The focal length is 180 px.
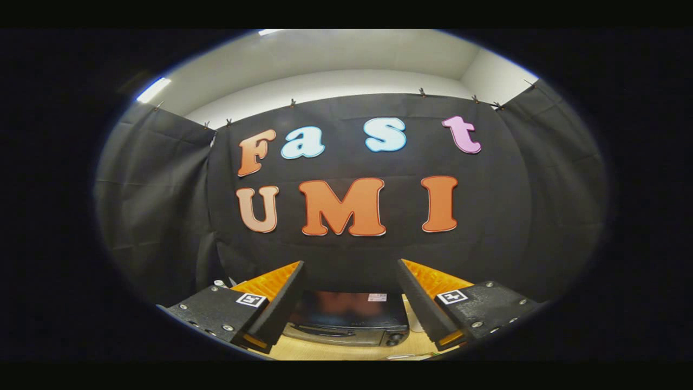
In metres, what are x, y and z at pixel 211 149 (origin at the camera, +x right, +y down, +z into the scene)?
(-0.989, -0.432, 0.919)

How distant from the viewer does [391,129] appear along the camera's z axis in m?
0.74

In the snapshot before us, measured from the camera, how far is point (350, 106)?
77.3 centimetres

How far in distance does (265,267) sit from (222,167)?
29.44 inches

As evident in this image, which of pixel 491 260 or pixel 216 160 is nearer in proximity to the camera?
pixel 491 260

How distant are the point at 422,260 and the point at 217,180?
4.206ft

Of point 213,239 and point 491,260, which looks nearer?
point 491,260

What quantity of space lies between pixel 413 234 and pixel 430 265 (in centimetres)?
19.2

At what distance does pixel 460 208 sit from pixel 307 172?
730 millimetres

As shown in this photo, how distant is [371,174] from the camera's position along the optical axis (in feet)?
2.48

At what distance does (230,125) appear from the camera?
89.9 centimetres

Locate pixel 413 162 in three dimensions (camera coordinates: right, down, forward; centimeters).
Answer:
(27.5, -19.9, 73.1)

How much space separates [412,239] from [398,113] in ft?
2.24

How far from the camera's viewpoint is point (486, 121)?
663 mm

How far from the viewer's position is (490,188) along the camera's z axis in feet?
2.19

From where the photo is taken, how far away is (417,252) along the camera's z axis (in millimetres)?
721

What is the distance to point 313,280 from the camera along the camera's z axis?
79.8 cm

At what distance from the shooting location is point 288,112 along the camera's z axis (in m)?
0.83

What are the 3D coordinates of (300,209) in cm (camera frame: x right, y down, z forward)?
(-23.4, 4.2, 80.6)

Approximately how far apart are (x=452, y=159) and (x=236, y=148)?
3.905ft
